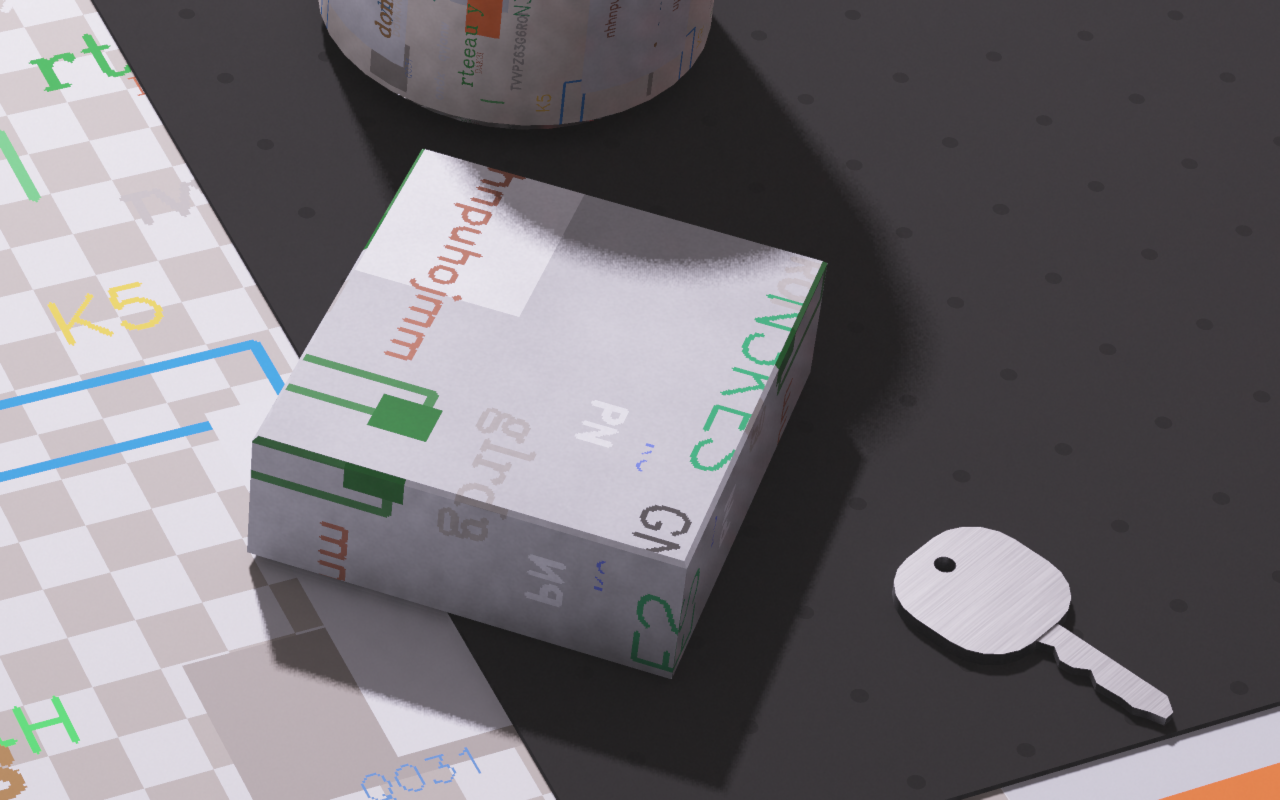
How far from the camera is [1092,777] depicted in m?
0.765

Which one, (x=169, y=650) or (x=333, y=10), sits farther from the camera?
(x=333, y=10)

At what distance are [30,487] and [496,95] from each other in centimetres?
12.8

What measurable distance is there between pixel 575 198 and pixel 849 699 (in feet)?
0.358

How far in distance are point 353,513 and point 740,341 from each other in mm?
76

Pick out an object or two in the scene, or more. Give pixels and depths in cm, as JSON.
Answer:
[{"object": "key", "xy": [1007, 612], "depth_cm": 78.6}]

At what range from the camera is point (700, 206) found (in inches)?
33.97

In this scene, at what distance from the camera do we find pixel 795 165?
2.869ft

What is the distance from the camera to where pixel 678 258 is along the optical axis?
808 millimetres

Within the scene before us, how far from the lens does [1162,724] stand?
2.537 ft

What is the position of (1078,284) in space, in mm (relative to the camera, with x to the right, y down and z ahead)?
(83, -22, 856)

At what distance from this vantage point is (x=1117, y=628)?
31.11 inches

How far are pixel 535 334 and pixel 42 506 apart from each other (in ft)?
0.297

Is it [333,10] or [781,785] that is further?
[333,10]

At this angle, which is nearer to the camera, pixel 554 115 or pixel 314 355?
pixel 314 355

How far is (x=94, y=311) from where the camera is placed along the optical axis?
0.828m

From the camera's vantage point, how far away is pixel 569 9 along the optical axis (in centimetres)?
84.9

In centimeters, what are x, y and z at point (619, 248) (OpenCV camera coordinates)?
(-0.4, -2.7, 80.9)
